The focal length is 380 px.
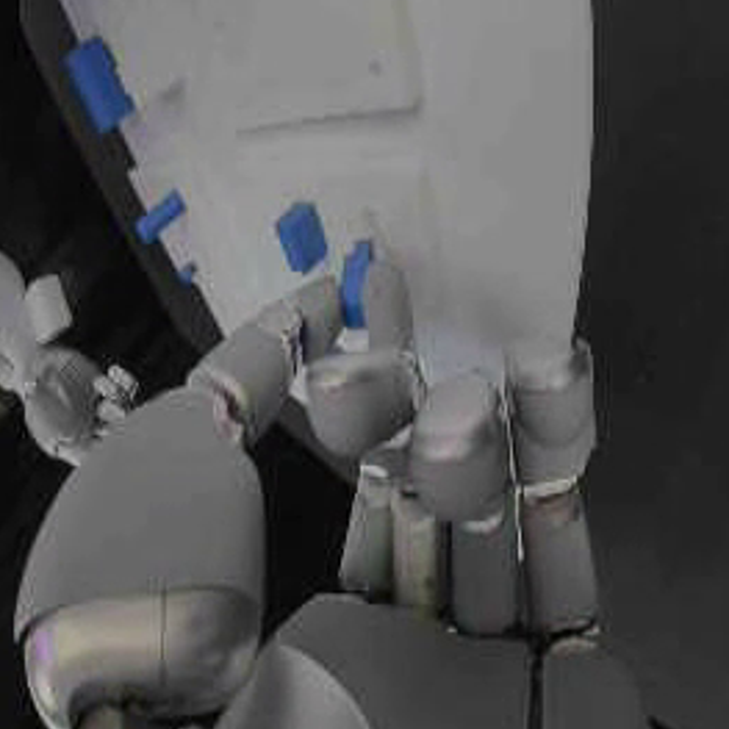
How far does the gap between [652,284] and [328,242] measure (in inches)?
5.19

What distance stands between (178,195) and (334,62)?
0.188m

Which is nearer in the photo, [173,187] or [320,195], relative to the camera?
[320,195]

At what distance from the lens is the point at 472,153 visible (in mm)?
110

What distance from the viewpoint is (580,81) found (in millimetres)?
78

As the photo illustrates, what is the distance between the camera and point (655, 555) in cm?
15.6

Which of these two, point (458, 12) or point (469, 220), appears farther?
point (469, 220)

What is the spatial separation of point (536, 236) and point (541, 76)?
0.135 ft

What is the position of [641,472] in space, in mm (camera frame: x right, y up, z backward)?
(123, -36, -138)

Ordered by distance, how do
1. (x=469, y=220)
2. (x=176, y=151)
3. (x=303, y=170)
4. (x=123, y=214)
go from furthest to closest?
(x=123, y=214), (x=176, y=151), (x=303, y=170), (x=469, y=220)

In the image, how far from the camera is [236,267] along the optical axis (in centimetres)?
26.7

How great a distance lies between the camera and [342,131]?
13.7cm

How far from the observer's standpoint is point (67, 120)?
429mm

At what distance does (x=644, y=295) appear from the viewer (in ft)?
0.326

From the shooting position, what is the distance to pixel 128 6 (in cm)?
15.8

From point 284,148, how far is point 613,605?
0.976ft

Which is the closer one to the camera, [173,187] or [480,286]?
[480,286]

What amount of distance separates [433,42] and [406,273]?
72 millimetres

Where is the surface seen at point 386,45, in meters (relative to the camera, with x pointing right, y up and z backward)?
(0.008, 0.075, -0.096)

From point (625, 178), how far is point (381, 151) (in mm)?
83

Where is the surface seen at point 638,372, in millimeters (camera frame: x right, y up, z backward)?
(99, -1, -115)

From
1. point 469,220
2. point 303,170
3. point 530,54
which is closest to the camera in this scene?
point 530,54

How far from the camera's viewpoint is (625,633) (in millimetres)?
213
